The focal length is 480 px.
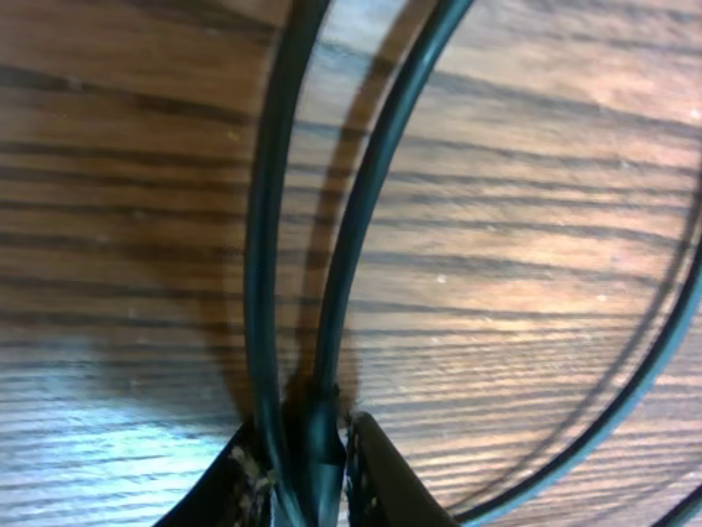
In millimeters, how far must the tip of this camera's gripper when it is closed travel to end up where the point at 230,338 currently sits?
27

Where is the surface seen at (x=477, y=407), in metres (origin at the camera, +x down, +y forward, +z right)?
(0.033, 0.111, 0.029)

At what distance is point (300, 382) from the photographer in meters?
0.091

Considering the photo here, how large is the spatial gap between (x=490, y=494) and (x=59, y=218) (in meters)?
0.121

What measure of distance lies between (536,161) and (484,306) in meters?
0.030

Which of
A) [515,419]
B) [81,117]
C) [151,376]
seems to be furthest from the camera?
[515,419]

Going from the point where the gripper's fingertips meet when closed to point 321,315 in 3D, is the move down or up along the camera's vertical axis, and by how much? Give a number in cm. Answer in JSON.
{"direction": "up", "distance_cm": 2.5}

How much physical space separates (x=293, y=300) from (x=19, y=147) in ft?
0.155

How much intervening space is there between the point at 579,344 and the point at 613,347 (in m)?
0.011

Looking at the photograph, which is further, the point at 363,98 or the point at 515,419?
the point at 515,419

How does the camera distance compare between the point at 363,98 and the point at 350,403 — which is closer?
the point at 363,98

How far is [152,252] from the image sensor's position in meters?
0.073

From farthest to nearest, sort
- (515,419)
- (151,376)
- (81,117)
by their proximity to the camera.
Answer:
(515,419) → (151,376) → (81,117)

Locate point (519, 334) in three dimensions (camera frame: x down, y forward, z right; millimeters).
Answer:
(15, 105, 36)

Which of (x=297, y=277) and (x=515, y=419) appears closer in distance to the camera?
(x=297, y=277)

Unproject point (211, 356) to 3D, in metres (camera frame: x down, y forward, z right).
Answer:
(0.017, 0.084, -0.025)

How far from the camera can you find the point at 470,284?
3.73 inches

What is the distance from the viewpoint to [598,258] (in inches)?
4.02

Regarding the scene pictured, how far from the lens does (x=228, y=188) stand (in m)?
0.072

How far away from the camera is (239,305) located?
81 mm

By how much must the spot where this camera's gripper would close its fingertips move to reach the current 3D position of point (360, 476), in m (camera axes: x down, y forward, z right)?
(0.004, -0.011, 0.009)

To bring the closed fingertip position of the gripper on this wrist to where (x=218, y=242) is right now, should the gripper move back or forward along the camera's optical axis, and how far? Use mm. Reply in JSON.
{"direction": "back", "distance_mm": 20}

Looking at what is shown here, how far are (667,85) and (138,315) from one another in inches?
3.99

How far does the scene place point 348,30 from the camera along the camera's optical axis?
0.068 m

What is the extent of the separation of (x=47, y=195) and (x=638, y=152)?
0.336ft

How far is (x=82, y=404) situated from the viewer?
0.080 meters

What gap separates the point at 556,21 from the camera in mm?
77
